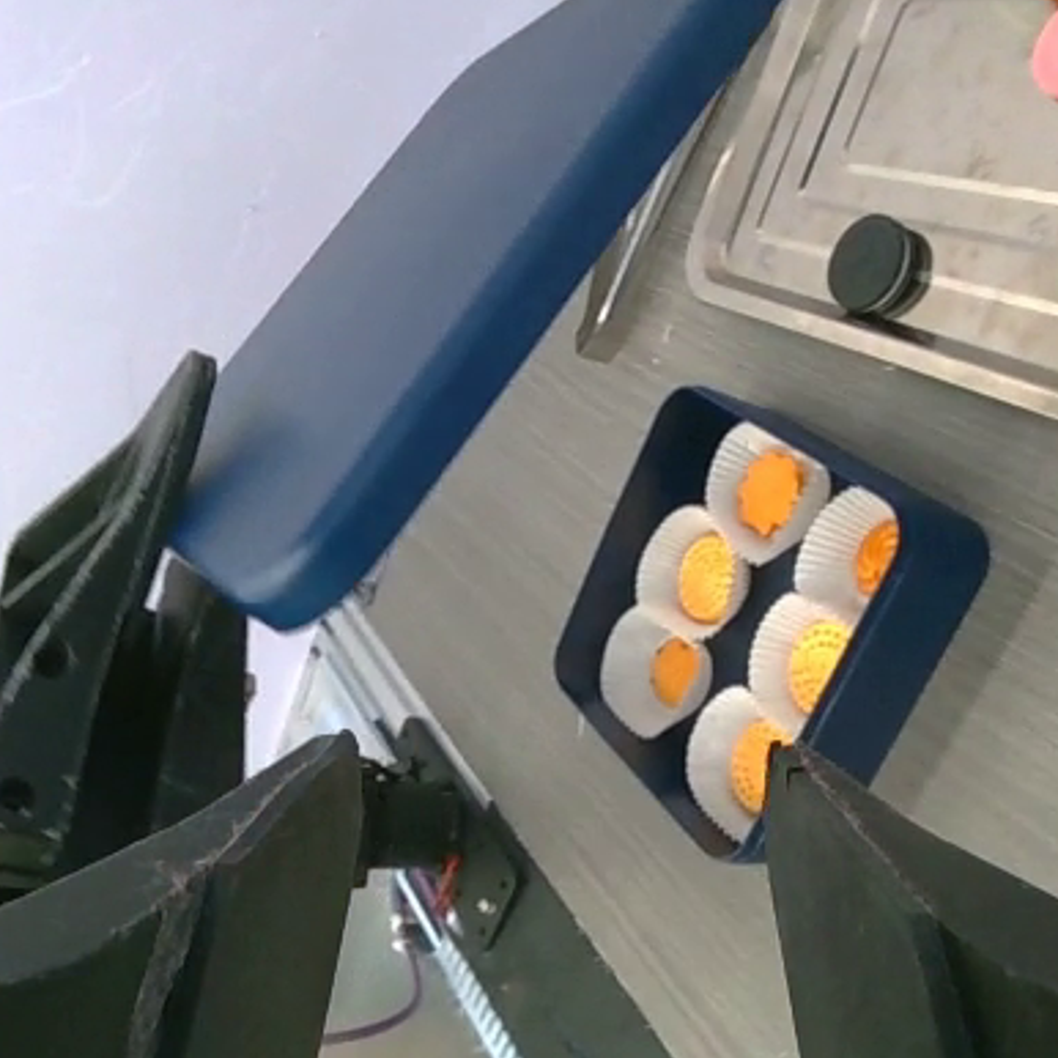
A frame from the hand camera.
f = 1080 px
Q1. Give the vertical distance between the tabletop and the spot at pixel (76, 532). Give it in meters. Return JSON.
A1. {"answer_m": 0.353}

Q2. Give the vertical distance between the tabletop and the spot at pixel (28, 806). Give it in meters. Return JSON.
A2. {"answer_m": 0.363}

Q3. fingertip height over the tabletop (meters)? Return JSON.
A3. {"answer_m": 0.322}

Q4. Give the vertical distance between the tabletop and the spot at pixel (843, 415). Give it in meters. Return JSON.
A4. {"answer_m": 0.000}

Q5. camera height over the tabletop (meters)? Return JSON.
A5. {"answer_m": 0.410}

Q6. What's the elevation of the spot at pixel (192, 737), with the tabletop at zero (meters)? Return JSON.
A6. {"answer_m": 0.329}

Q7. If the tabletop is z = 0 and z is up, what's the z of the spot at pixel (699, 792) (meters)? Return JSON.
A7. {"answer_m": 0.027}

